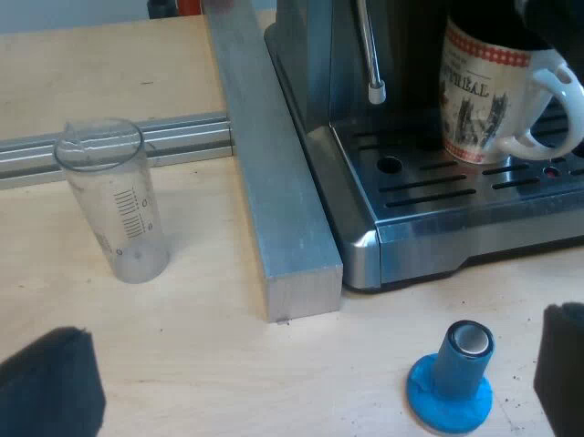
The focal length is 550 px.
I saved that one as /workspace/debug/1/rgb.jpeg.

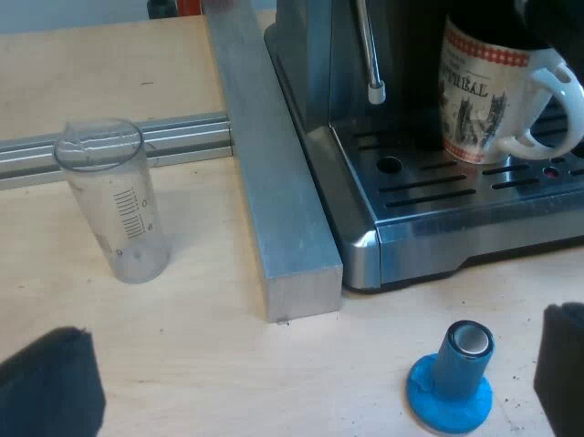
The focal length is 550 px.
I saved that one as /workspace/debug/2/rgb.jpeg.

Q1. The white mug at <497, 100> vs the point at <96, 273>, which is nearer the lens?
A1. The white mug at <497, 100>

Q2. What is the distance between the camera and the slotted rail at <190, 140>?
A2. Approximately 0.493 m

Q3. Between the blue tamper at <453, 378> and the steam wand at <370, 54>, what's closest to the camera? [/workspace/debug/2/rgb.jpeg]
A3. The blue tamper

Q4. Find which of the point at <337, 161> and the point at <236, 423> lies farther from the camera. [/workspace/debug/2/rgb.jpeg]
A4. The point at <337, 161>

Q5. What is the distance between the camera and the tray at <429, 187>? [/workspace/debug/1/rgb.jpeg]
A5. Approximately 0.392 m

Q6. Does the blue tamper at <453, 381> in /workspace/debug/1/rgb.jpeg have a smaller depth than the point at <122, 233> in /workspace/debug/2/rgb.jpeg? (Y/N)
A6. Y

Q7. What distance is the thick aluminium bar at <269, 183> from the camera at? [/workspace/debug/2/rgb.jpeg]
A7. Approximately 0.399 m

